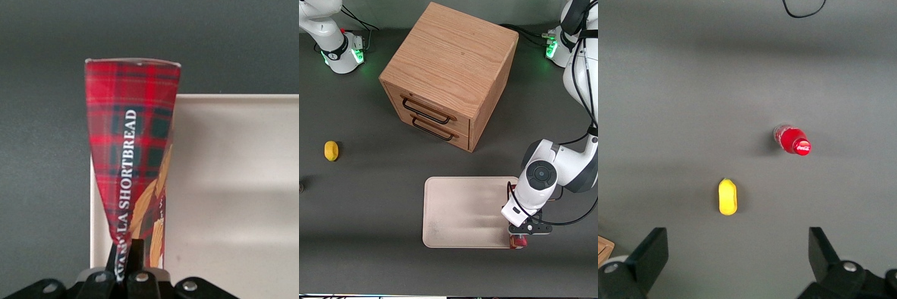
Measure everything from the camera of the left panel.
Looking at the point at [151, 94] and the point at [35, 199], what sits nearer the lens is the point at [151, 94].
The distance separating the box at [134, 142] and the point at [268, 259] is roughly 17.4 cm.
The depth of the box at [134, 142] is 12.2 cm.
